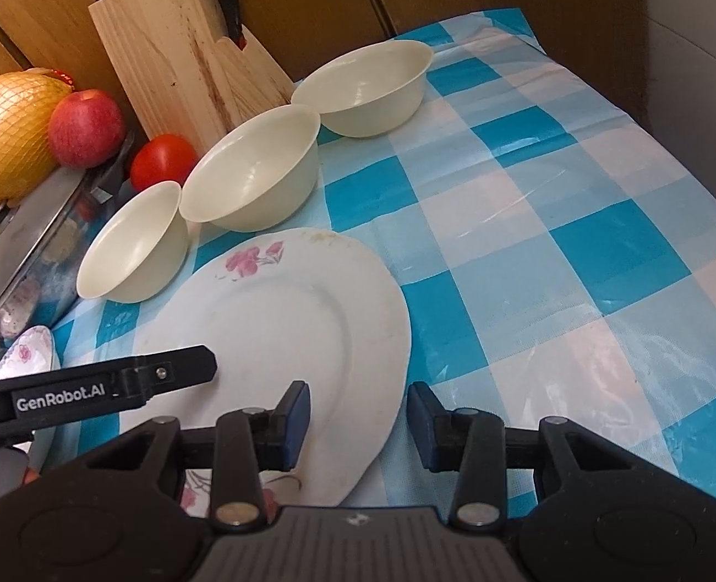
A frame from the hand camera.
[request] Locate the blue-checked table with one point. If something is missing from the image, reply 'n/a'.
[reply] x=601, y=256
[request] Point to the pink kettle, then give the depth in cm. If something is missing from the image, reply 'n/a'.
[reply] n/a
